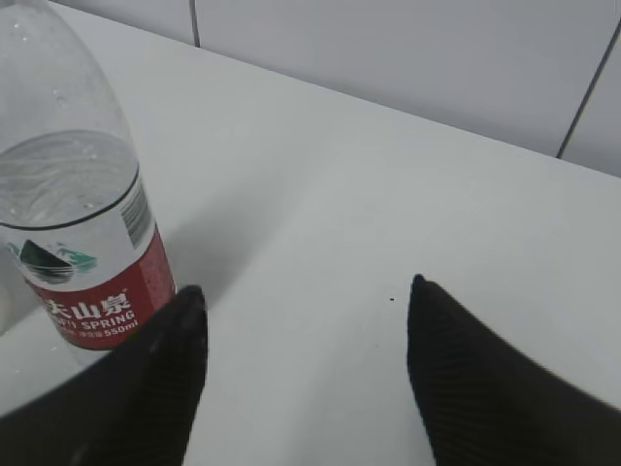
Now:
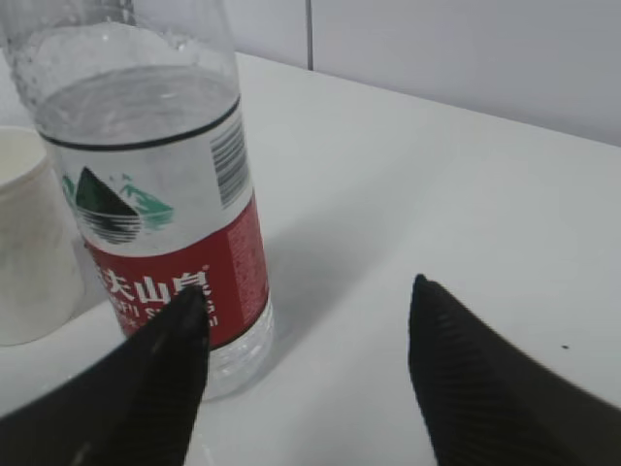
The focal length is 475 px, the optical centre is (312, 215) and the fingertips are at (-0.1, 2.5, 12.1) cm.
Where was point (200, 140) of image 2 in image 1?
[113, 211]
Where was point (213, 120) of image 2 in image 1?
[121, 195]
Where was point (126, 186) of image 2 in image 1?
[61, 249]
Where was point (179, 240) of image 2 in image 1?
[104, 276]
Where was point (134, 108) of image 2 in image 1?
[55, 192]
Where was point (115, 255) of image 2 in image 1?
[55, 291]
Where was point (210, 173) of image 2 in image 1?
[122, 229]
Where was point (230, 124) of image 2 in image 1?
[133, 192]
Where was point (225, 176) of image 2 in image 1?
[134, 227]
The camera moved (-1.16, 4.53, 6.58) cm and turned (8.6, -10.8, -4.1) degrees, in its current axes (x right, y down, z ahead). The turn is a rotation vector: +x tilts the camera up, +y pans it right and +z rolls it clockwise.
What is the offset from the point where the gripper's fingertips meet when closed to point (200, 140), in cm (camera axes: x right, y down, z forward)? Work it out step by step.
Same point in image 1: (113, 211)
Lens distortion: small
Without the rotation = (113, 211) rotated by (-8.6, 10.8, 4.1) degrees = (209, 271)
Parallax in y = 271 - 140 = 131 px
Pixels from centre = 271 - 215 = 56 px
Depth = (focal length * move down - pixels from centre * move ahead) / parallax = (475 * 4.53 - 56 * 6.58) / 131 = (2151.75 - 368.48) / 131 = 1783.27 / 131 = 13.6 cm
Right of the camera = (x - centre x) * depth / focal length = (200 - 312) * 13.6 / 475 = -3.2 cm
Down from the camera = (y - centre y) * depth / focal length = (140 - 215) * 13.6 / 475 = -2.1 cm
From the fingertips = (right, down, depth) - fingertips = (-3.2, -2.1, 13.6) - (-0.1, 2.5, 12.1) = (-3.1, -4.6, 1.5) cm
Is that point where the fingertips would close? no
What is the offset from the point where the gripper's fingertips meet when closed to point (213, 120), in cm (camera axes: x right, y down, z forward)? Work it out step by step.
Same point in image 1: (121, 195)
Lens distortion: small
Without the rotation = (121, 195) rotated by (-8.6, 10.8, 4.1) degrees = (218, 256)
Parallax in y = 256 - 120 = 136 px
Pixels from centre = 256 - 215 = 41 px
Depth = (focal length * move down - pixels from centre * move ahead) / parallax = (475 * 4.53 - 41 * 6.58) / 136 = (2151.75 - 269.78) / 136 = 1881.97 / 136 = 13.8 cm
Right of the camera = (x - centre x) * depth / focal length = (213 - 312) * 13.8 / 475 = -2.9 cm
Down from the camera = (y - centre y) * depth / focal length = (120 - 215) * 13.8 / 475 = -2.8 cm
From the fingertips = (right, down, depth) - fingertips = (-2.9, -2.8, 13.8) - (-0.1, 2.5, 12.1) = (-2.8, -5.3, 1.7) cm
Is that point where the fingertips would close? no
